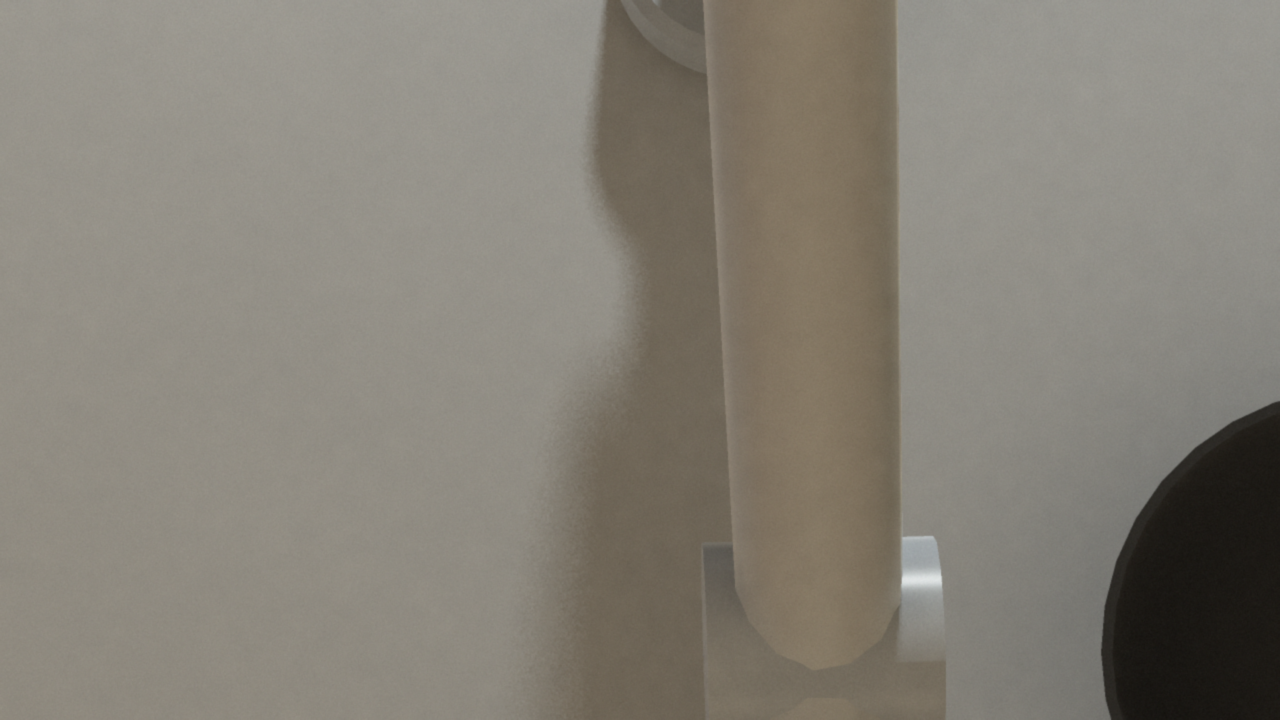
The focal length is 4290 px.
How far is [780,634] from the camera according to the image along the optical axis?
1060 millimetres

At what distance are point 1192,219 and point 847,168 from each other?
28.7cm

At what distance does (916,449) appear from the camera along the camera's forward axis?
119.4 cm

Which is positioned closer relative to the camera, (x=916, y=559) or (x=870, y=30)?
(x=870, y=30)

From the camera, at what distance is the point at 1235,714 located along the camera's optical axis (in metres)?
1.18

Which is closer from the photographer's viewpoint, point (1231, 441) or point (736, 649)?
point (736, 649)

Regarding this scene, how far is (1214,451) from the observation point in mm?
1138

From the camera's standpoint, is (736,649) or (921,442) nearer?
(736,649)

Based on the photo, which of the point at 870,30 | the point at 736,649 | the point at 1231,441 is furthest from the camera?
the point at 1231,441

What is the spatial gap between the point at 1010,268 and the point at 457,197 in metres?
0.16

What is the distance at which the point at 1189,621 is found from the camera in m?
1.18

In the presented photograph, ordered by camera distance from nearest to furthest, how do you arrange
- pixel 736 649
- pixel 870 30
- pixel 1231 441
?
pixel 870 30 < pixel 736 649 < pixel 1231 441

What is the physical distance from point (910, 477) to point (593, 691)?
0.348 feet

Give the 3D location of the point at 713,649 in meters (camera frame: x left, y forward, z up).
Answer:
(-0.018, 1.067, -0.072)

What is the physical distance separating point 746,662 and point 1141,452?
0.18m

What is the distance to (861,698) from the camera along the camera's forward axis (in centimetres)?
106.9

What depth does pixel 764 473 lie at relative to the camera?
1.02 metres

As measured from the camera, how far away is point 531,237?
120.1 cm

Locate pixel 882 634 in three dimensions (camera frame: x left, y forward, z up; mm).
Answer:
(-60, 1066, -68)

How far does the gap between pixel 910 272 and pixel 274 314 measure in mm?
178

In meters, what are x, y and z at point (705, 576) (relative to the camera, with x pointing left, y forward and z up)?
(-0.016, 1.074, -0.054)

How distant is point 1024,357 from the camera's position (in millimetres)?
1197

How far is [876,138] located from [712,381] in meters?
0.27
